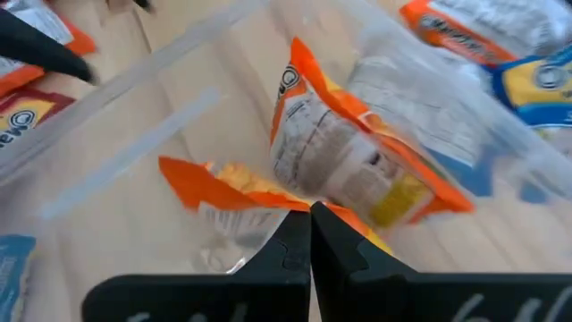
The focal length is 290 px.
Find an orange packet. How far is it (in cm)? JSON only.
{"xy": [344, 159], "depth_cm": 15.5}
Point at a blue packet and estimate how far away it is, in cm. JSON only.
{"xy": [16, 245], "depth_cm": 23.7}
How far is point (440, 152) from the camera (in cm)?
23.4
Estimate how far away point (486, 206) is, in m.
0.245
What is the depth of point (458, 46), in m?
0.265
